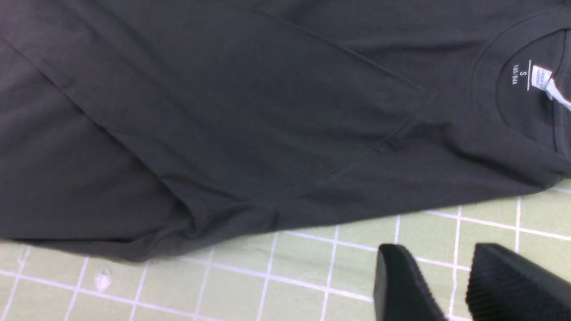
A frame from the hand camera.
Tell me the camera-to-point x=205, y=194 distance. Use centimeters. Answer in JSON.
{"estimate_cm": 34.1}
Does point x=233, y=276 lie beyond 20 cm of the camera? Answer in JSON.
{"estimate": true}
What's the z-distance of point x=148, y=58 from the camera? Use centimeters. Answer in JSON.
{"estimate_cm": 37.2}
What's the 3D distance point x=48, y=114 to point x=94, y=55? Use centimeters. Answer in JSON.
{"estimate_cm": 6.6}
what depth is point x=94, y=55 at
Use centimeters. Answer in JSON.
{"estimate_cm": 37.1}
